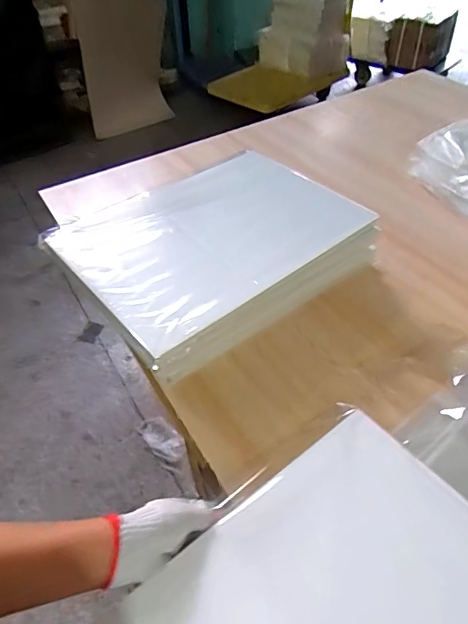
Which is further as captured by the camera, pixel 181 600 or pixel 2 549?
pixel 181 600

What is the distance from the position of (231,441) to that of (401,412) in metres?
0.227

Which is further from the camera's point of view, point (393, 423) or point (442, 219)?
point (442, 219)

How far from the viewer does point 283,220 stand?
2.377ft

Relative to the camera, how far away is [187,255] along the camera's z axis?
0.663m

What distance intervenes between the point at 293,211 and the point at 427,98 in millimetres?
650

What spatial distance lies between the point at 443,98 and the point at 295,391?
34.87 inches

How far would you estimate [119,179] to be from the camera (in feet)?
3.683

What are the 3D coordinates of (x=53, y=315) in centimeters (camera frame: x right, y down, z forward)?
(-76.0, 1.5, 195.2)

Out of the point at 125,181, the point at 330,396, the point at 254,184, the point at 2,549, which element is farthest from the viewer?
the point at 125,181

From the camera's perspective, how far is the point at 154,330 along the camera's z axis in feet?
1.873

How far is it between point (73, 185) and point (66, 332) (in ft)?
3.070

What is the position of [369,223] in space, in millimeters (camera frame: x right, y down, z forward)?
(208, -136, 712)

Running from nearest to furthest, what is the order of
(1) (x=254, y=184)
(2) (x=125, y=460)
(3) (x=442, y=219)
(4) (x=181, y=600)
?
(4) (x=181, y=600)
(1) (x=254, y=184)
(3) (x=442, y=219)
(2) (x=125, y=460)

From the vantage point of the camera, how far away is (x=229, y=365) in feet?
2.175

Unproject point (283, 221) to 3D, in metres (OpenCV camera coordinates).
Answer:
(0.077, -0.140, 0.721)

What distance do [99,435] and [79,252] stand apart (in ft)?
3.286

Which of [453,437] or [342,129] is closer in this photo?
[453,437]

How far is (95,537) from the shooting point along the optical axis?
41.2cm

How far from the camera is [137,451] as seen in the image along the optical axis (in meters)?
1.566

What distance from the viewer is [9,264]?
214.5 centimetres

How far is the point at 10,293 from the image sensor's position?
2.035 metres

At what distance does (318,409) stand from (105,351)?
4.331 feet
